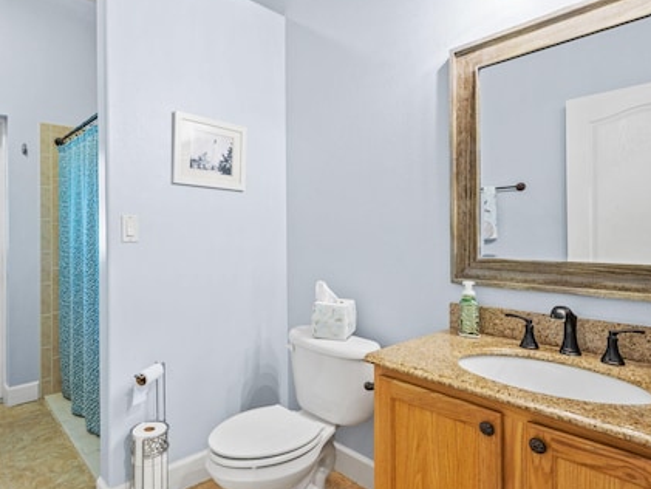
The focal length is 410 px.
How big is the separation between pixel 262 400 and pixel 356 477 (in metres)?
0.60

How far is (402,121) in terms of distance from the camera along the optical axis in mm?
1848

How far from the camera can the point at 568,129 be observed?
1.48 m

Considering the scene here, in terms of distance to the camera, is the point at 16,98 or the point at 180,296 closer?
the point at 180,296

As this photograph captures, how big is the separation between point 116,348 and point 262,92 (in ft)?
4.99

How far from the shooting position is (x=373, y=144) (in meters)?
1.96

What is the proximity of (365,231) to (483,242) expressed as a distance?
0.53 meters

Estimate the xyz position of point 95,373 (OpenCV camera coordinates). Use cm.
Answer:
(-129, 72, 210)

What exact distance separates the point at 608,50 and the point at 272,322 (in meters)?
1.82

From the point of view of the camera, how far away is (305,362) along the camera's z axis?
72.1 inches

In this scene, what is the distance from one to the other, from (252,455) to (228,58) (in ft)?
6.05

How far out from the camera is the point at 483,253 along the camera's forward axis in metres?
1.66

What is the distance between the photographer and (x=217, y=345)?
2.04 metres

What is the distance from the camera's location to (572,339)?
1.40m

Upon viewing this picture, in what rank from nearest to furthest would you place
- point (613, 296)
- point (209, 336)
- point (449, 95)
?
point (613, 296) < point (449, 95) < point (209, 336)

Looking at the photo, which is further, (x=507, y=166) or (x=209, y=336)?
(x=209, y=336)

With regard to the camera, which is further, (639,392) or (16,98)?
(16,98)

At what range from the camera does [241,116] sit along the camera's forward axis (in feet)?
6.97

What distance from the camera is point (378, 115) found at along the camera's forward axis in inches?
75.9

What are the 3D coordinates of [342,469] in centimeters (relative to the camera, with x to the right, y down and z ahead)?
(6, 111, 210)

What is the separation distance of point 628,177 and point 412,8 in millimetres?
1045

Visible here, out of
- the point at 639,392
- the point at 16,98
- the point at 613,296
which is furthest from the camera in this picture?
the point at 16,98

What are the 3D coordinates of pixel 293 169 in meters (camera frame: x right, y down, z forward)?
(-0.20, -0.43, 2.32)
